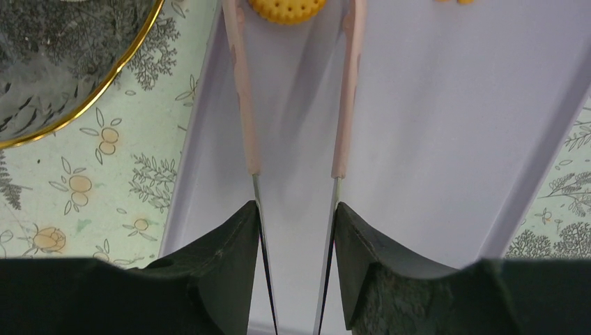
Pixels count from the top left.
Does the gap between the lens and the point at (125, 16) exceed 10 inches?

no

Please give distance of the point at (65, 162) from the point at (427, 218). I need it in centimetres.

23.3 centimetres

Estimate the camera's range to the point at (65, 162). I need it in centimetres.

17.8 centimetres

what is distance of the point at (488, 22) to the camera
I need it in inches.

6.9 inches

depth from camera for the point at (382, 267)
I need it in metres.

0.068 metres

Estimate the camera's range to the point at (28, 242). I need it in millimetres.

188 millimetres

